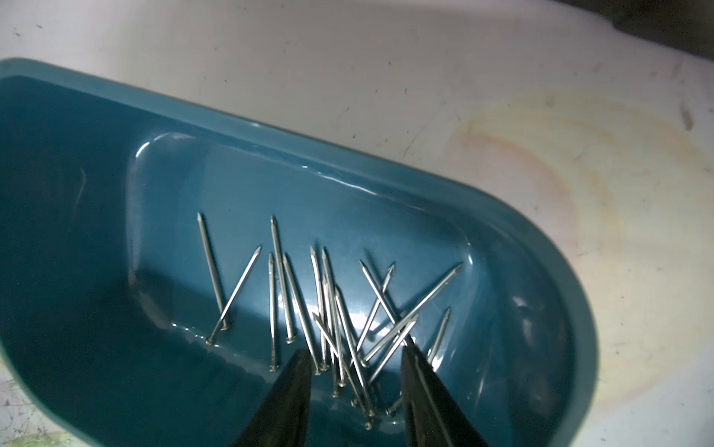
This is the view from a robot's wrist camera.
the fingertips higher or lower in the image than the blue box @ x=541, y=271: lower
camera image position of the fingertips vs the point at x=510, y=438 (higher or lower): higher
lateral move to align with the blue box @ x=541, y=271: right: 47 millimetres
